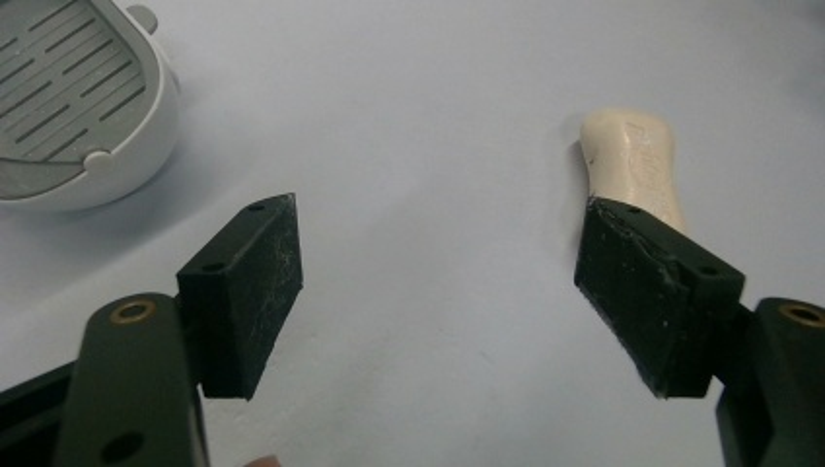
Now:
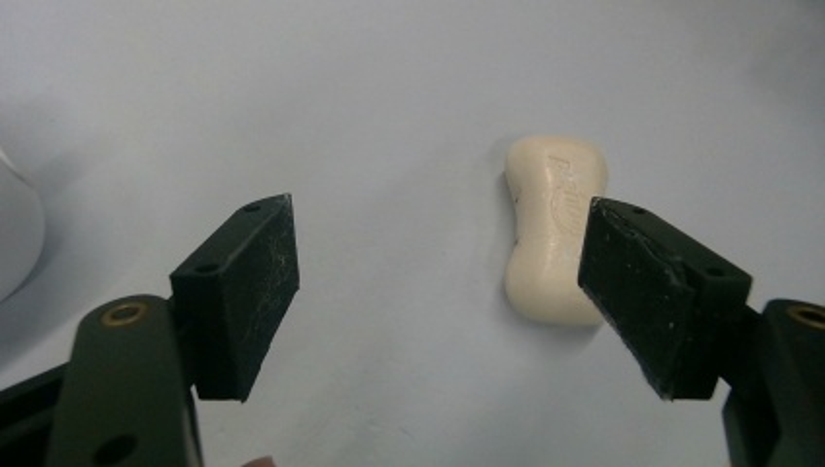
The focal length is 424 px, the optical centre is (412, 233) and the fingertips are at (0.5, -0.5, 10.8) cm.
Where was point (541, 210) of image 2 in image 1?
[619, 165]
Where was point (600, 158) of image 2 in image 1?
[669, 130]
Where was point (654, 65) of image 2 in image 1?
[709, 71]
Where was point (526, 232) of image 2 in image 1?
[602, 187]
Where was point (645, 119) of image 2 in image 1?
[701, 114]
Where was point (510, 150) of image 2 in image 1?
[586, 119]
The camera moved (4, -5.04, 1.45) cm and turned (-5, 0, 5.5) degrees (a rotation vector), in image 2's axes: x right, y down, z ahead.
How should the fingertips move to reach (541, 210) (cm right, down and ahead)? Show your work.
In image 1: (619, 165)
Lens distortion: small
Corrected for the turn = (619, 165) rotated by (5, 0, -5.5) degrees = (614, 106)
Parallax in y = 106 - 210 = -104 px
Pixels from centre = 106 - 233 = -127 px
Depth = (focal length * move down - pixels from centre * move ahead) / parallax = (424 * (-5.04) - (-127) * 1.45) / (-104) = (-2136.96 - (-184.15)) / (-104) = -1952.81 / (-104) = 18.8 cm
Right of the camera = (x - centre x) * depth / focal length = (541 - 412) * 18.8 / 424 = 5.7 cm
Down from the camera = (y - centre y) * depth / focal length = (210 - 233) * 18.8 / 424 = -1.0 cm
Offset = (right, down, depth) - fingertips = (5.7, -1.0, 18.8) - (0.5, -0.5, 10.8) = (5.2, -0.5, 8.0) cm
Between the fingers? no
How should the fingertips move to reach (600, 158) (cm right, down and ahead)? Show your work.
In image 1: (669, 130)
Lens distortion: small
Corrected for the turn = (669, 130) rotated by (5, 0, -5.5) degrees = (663, 65)
Parallax in y = 65 - 158 = -93 px
Pixels from centre = 65 - 233 = -168 px
Depth = (focal length * move down - pixels from centre * move ahead) / parallax = (424 * (-5.04) - (-168) * 1.45) / (-93) = (-2136.96 - (-243.6)) / (-93) = -1893.36 / (-93) = 20.4 cm
Right of the camera = (x - centre x) * depth / focal length = (600 - 412) * 20.4 / 424 = 9.0 cm
Down from the camera = (y - centre y) * depth / focal length = (158 - 233) * 20.4 / 424 = -3.6 cm
Offset = (right, down, depth) - fingertips = (9.0, -3.6, 20.4) - (0.5, -0.5, 10.8) = (8.5, -3.1, 9.6) cm
Between the fingers? no
